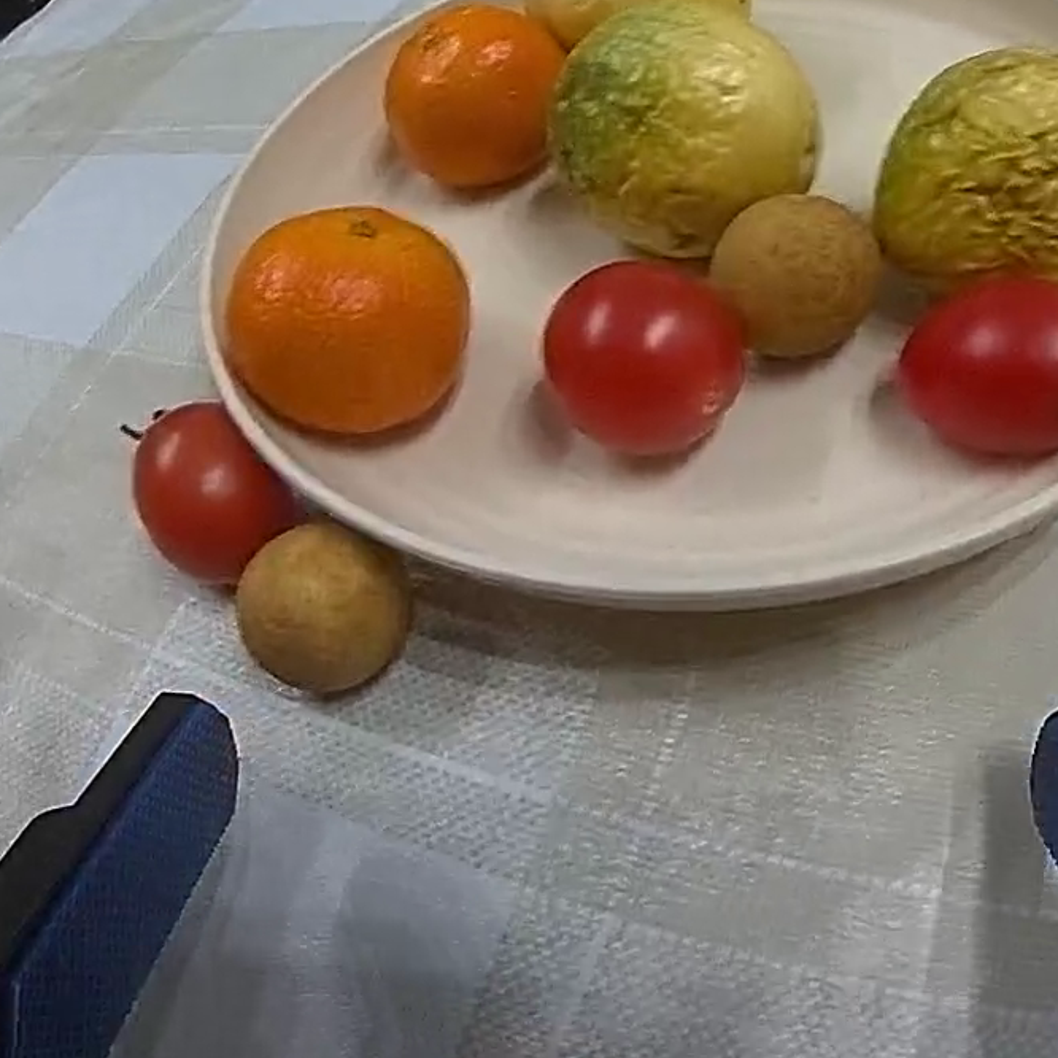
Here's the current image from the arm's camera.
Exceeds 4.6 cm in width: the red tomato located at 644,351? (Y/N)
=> N.
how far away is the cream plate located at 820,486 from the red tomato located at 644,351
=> 3.5 cm.
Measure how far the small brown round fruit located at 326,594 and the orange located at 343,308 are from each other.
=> 4.5 cm.
